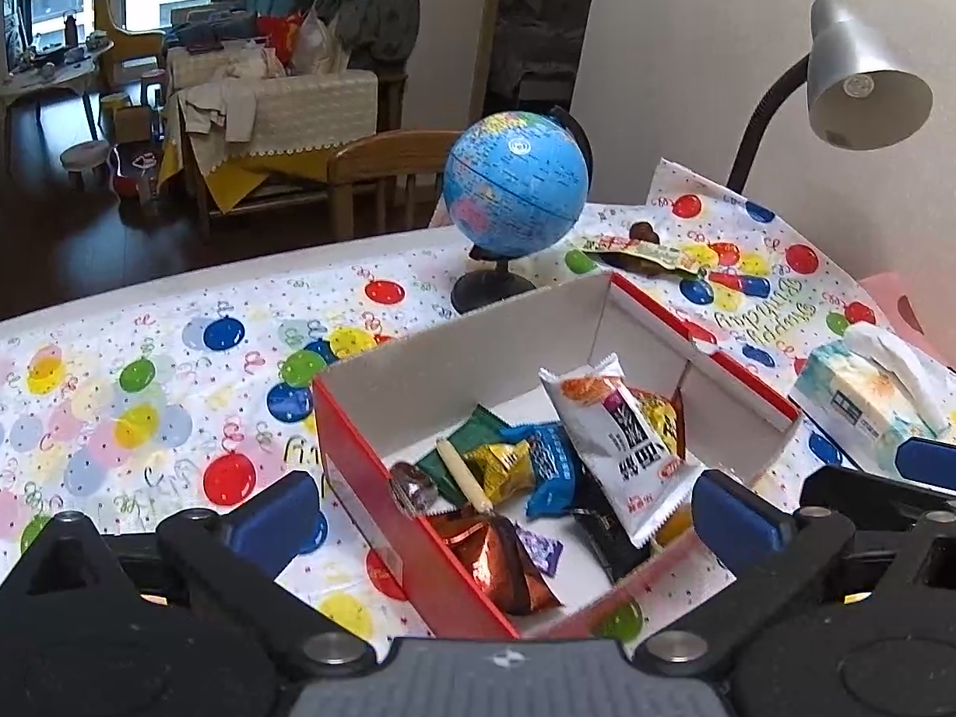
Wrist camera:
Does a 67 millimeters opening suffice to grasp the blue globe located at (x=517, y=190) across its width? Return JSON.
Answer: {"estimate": false}
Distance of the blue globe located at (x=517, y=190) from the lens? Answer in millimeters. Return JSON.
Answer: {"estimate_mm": 485}
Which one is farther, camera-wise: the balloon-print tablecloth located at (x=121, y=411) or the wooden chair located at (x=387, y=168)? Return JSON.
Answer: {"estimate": "wooden chair"}
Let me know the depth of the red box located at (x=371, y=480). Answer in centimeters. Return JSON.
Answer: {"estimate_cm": 32.0}
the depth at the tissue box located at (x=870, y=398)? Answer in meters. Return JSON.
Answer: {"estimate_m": 0.469}
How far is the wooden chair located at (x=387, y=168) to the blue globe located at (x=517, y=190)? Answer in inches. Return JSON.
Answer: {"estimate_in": 20.3}
